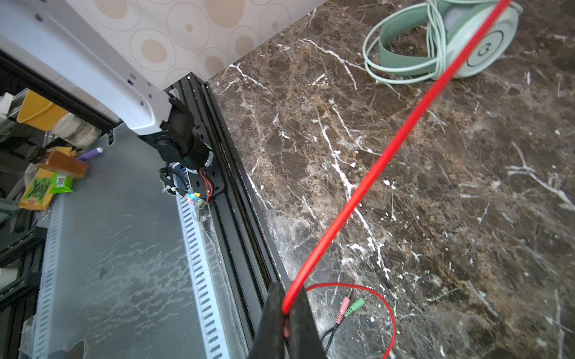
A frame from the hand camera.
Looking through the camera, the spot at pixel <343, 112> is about 42 centimetres away.
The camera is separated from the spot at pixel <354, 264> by 31 centimetres.
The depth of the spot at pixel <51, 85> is 49 centimetres.
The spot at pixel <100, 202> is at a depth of 51 centimetres.
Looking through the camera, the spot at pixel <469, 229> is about 29 centimetres away.
